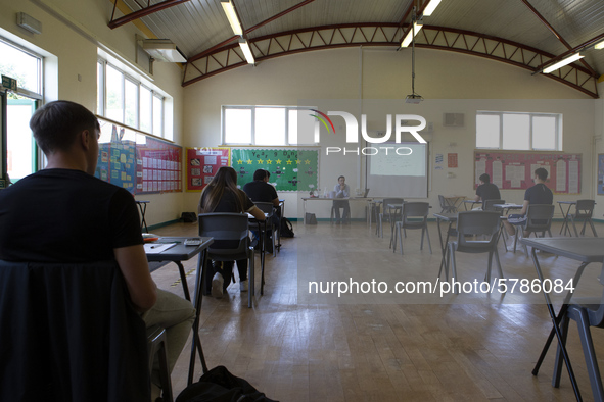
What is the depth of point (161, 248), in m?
1.707
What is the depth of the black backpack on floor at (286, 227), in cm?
677.1
